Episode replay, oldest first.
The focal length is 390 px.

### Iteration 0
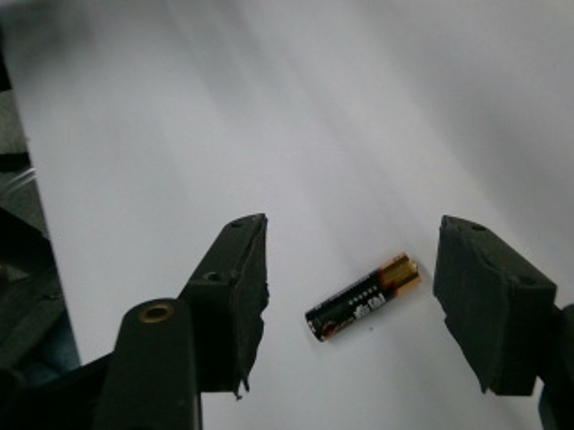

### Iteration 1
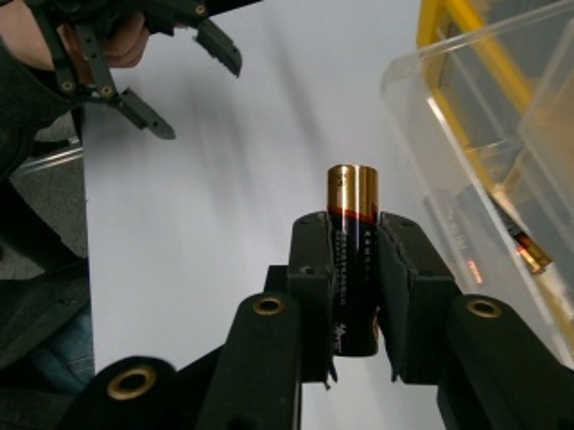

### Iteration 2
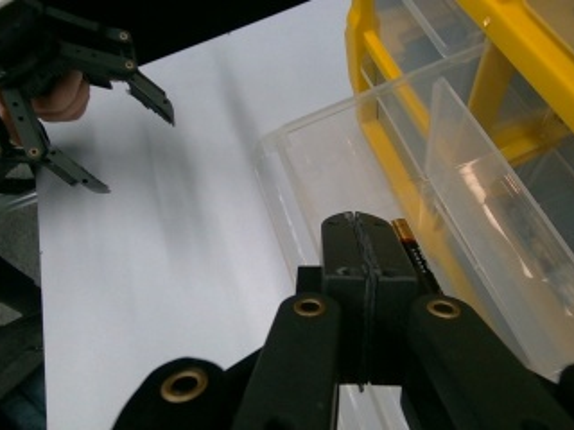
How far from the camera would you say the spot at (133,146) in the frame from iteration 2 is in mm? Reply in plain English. That's 434 millimeters.

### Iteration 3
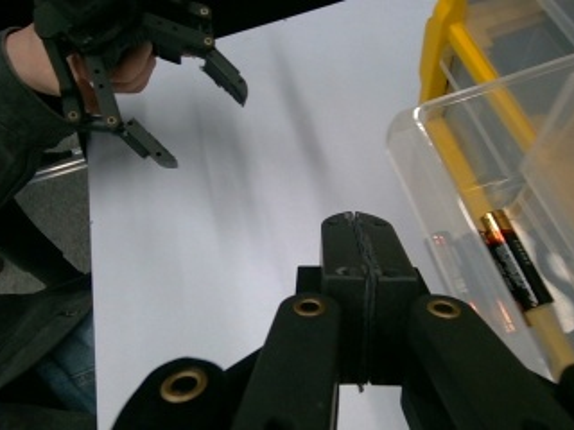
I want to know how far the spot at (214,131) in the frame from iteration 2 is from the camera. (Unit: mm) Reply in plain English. The depth is 419 millimeters.
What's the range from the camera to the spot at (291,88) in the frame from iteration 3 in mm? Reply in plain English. The depth is 425 millimeters.
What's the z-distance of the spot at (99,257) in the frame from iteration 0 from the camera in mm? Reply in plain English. Depth: 213 millimeters.
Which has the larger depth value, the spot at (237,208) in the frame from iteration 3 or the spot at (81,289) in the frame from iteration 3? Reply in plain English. I think the spot at (81,289) in the frame from iteration 3.
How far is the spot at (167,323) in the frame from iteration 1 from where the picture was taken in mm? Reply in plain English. About 321 millimeters from the camera.
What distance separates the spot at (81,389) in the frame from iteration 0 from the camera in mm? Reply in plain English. It's roughly 65 millimeters from the lens.
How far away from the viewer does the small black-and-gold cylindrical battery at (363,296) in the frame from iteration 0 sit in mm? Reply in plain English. Depth: 150 millimeters.
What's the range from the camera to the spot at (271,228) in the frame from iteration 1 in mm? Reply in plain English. About 340 millimeters from the camera.
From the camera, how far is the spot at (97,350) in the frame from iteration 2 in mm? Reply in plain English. About 338 millimeters.
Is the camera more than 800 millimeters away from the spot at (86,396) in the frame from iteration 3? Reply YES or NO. NO
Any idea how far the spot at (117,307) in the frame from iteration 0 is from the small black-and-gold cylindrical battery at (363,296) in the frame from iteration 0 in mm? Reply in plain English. The distance is about 125 millimeters.
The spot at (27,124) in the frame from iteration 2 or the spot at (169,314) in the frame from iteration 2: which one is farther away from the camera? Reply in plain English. The spot at (169,314) in the frame from iteration 2.
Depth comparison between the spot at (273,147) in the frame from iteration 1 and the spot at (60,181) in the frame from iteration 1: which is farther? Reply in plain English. The spot at (60,181) in the frame from iteration 1 is more distant.
